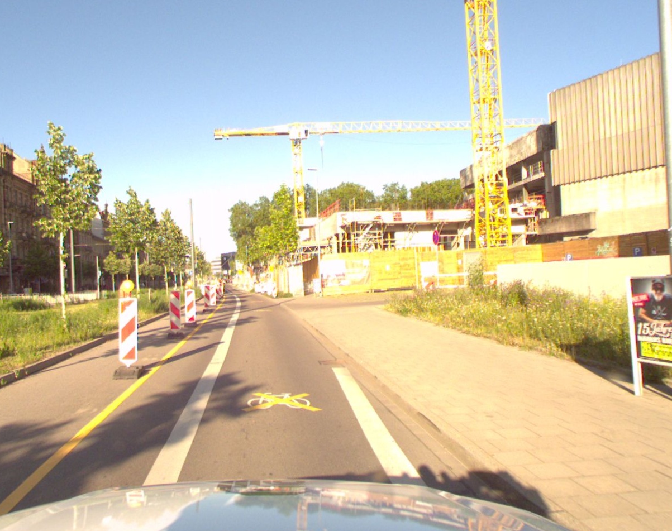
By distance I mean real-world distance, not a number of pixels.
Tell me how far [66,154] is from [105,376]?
9.23m

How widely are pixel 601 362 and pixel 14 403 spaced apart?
7.92 metres

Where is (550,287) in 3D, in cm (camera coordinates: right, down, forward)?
(606, 65, 1691)

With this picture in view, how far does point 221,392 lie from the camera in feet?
24.1

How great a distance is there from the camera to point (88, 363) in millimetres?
9790

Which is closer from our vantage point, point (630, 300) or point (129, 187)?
point (630, 300)

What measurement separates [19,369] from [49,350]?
10.1ft

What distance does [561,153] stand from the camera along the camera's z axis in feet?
178

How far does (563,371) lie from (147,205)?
836 inches

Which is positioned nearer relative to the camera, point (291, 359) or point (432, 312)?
point (291, 359)

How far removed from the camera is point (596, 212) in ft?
168

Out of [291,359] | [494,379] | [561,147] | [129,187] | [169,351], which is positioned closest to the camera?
[494,379]

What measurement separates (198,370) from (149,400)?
2.28m

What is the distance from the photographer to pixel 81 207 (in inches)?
578

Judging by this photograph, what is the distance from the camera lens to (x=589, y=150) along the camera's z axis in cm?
5204

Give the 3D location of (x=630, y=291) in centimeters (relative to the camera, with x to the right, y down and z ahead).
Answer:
(307, 28, 633)

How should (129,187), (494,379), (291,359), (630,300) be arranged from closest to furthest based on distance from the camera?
(630,300) < (494,379) < (291,359) < (129,187)

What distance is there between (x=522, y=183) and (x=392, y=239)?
19.2 metres

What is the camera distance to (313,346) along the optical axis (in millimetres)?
12375

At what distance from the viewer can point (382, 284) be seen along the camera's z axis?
36980 mm

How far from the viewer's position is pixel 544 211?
59545mm

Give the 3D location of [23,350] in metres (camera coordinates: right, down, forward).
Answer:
(-6.11, 1.65, 9.74)

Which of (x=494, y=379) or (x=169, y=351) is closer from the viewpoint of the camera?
(x=494, y=379)
